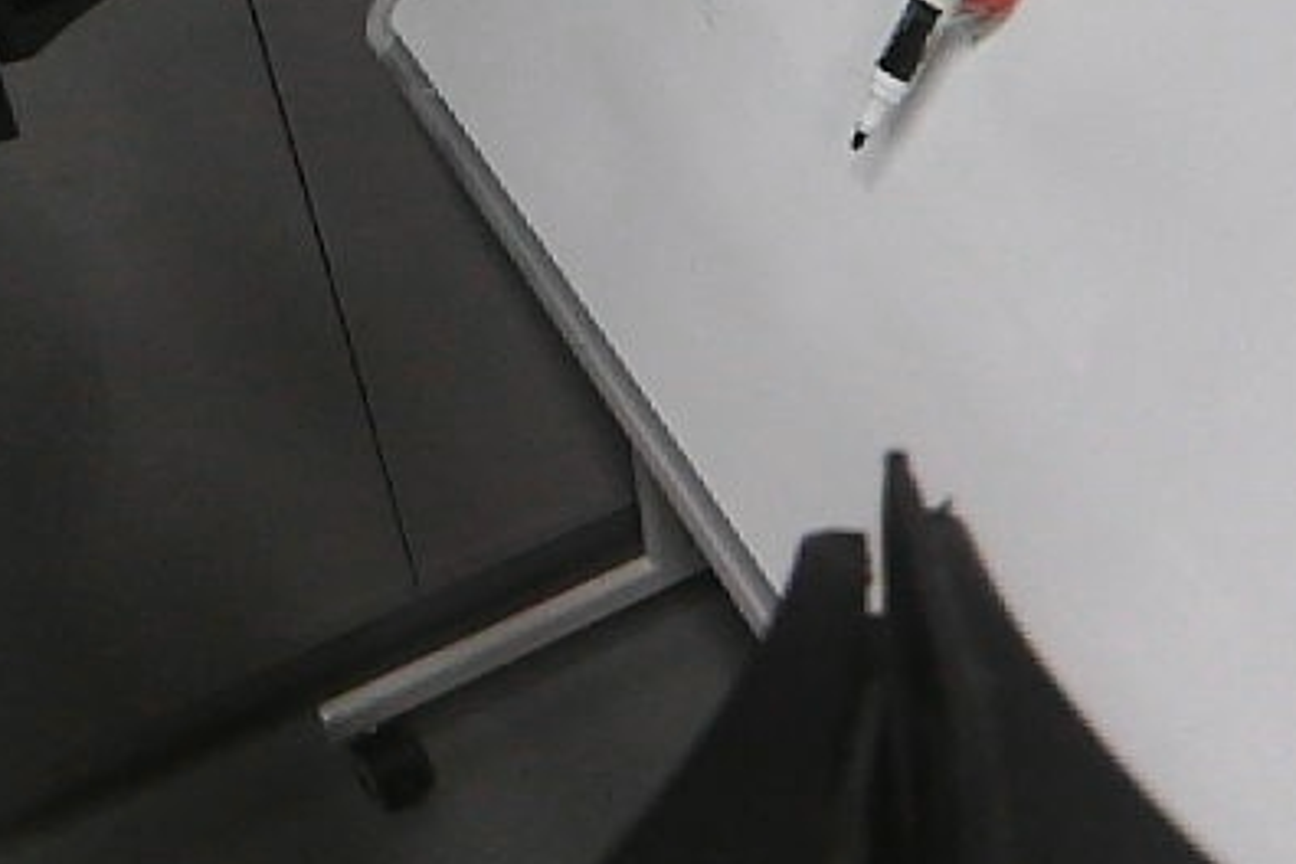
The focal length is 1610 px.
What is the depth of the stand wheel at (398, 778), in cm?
123.7
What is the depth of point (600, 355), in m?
0.683
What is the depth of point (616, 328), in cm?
68.9
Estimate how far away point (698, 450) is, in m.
0.638
